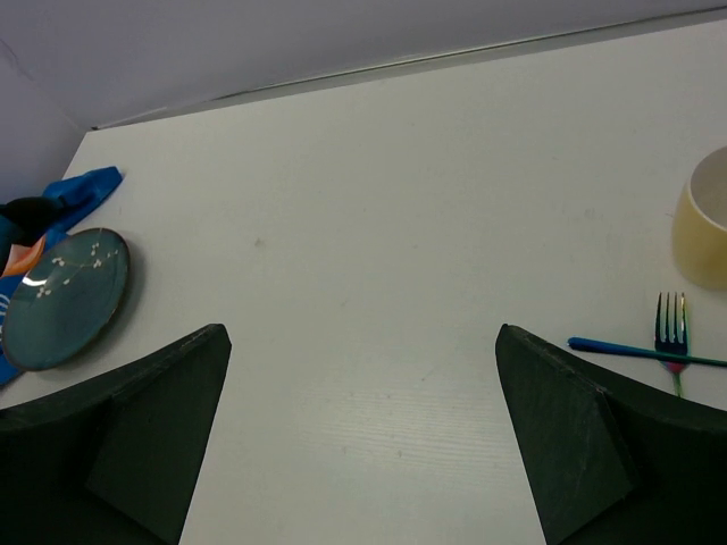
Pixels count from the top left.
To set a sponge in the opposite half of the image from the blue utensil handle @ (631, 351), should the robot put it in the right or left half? left
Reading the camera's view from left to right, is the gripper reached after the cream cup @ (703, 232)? no
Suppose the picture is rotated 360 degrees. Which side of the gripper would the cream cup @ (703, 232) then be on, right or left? right
